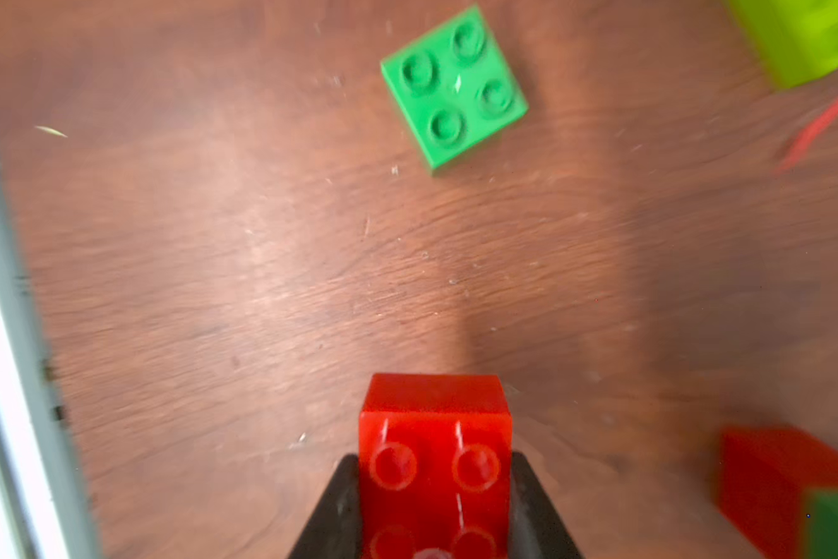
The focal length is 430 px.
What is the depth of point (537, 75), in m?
0.155
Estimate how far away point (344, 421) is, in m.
0.164
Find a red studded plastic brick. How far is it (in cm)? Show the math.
Position in the image: (778, 464)
Opposite edges: (740, 531), (825, 445)
Size in the image = √((825 - 740)² + (531 - 445)²) = 121 px
Real size ≈ 4.1 cm
Distance from the camera = focal length × real size / size in the image = 430 × 4.1 / 121 = 14.6 cm
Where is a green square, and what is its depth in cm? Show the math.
Position in the image: (450, 80)
Opposite edges: (404, 113), (504, 61)
Size in the image = √((504 - 404)² + (113 - 61)²) = 113 px
Real size ≈ 3.4 cm
Distance from the camera = focal length × real size / size in the image = 430 × 3.4 / 113 = 12.9 cm
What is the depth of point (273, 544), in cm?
16.8
